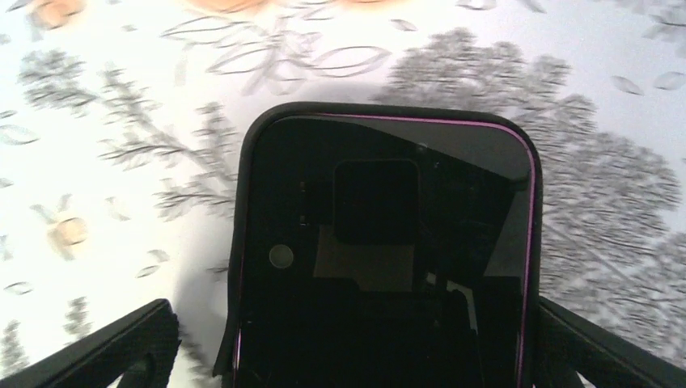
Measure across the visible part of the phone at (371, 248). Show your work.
Actual span ≈ 7.8 cm
Edge pixels: (233, 243), (538, 255)
Span in pixels = √((538 − 233)² + (255 − 243)²) = 305 px
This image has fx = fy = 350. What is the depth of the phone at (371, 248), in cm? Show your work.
Distance = focal length × actual span ÷ span in pixels = 350 × 7.8 ÷ 305 = 9.0 cm
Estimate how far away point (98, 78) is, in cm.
9.9
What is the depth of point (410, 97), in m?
0.098
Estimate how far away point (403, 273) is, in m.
0.087
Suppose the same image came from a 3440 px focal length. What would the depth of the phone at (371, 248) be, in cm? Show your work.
Distance = focal length × actual span ÷ span in pixels = 3440 × 7.8 ÷ 305 = 88.0 cm
